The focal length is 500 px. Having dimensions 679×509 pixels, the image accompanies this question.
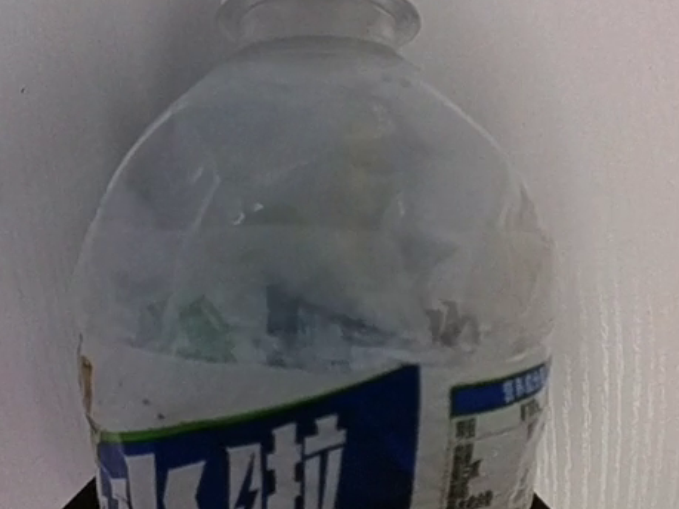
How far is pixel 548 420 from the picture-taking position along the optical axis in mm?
111

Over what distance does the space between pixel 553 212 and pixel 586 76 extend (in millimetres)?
34

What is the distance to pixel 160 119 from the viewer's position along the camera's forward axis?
4.14 inches

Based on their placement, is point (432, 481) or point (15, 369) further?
point (15, 369)

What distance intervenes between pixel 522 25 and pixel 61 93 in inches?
4.47

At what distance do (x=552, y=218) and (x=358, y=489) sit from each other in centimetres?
8.2

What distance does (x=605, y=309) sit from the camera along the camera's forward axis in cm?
10.9

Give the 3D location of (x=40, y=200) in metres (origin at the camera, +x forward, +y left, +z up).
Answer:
(0.108, 0.073, 0.012)

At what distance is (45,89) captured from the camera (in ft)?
0.35

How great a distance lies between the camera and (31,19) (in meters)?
0.10

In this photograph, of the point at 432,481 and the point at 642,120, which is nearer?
the point at 432,481

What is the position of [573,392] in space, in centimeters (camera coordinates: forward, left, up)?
(11.0, -5.6, -3.4)

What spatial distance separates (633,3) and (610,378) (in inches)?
3.72

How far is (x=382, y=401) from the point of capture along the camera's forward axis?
4.9 cm

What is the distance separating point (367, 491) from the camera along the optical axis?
4.8 cm

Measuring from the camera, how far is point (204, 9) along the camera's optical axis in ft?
0.34

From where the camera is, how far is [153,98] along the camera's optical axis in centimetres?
10.7

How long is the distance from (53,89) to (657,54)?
0.506ft

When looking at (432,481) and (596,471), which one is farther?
(596,471)

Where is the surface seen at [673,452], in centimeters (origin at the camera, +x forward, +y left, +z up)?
(11.1, -9.2, -5.6)

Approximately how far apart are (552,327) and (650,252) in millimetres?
32
